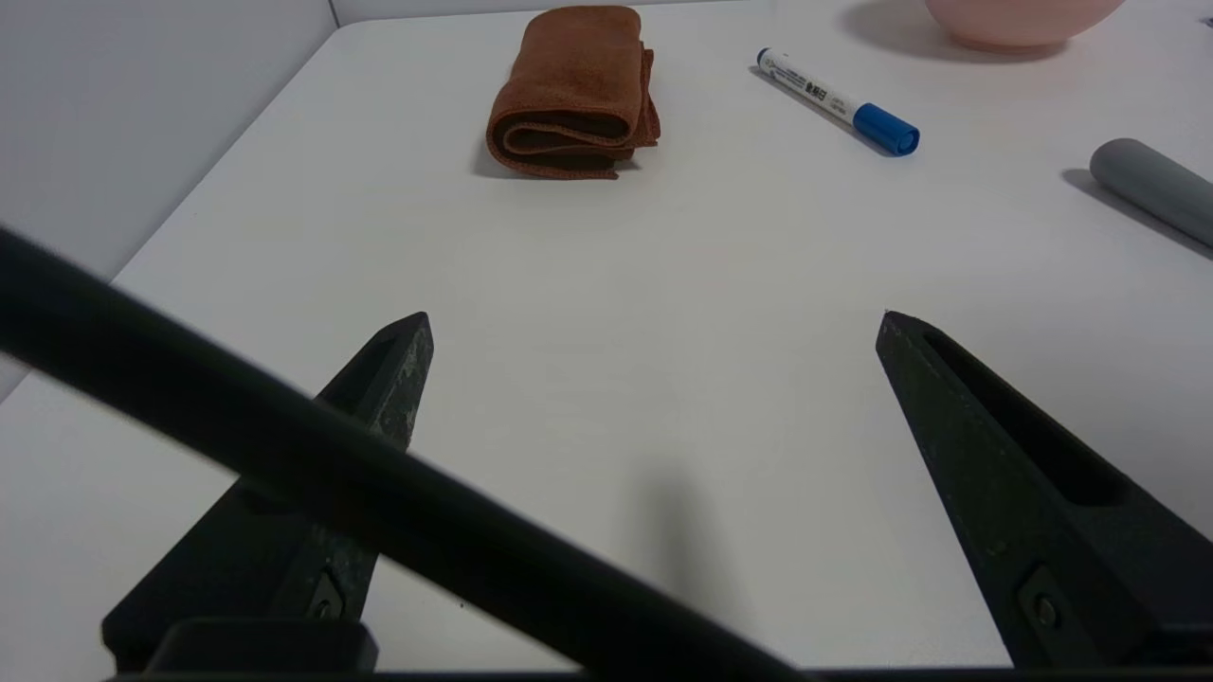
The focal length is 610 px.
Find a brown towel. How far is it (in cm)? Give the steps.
Pixel: (574, 115)
Edge pixels: (498, 94), (647, 90)
Size in the image = √((647 - 498)² + (94 - 90)²) = 149 px
Actual size ≈ 8.1 cm
Depth = focal length × actual size / size in the image = 610 × 8.1 / 149 = 33.2 cm
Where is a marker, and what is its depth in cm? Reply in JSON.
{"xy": [865, 116], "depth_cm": 35.0}
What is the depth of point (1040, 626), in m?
0.078
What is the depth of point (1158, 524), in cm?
7.2
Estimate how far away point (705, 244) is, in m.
0.292
